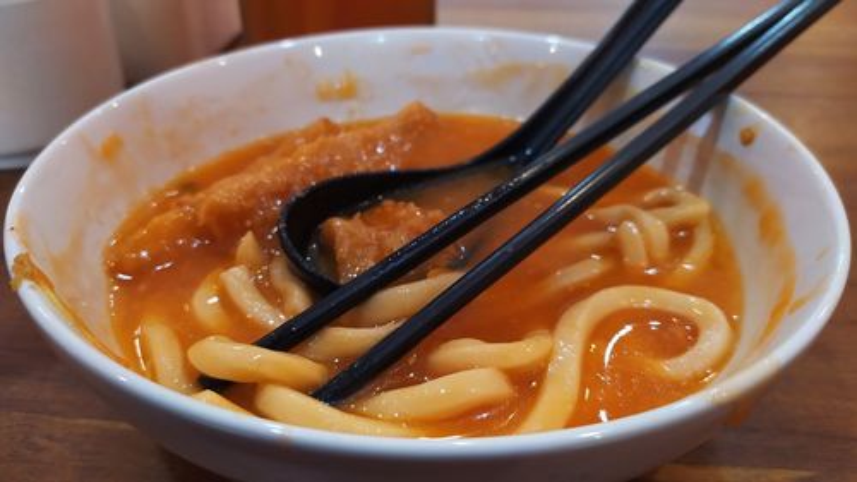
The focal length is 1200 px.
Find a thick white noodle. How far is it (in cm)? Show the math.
Position in the image: (590, 318)
Edges: (518, 427), (717, 307)
Span in the image = √((717 - 518)² + (427 - 307)²) = 232 px
True span ≈ 5.0 cm
Distance from the camera = focal length · true span / span in the image = 1200 · 5.0 / 232 = 25.9 cm
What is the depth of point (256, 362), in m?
0.244
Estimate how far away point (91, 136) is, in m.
0.297
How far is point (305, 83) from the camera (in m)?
0.353
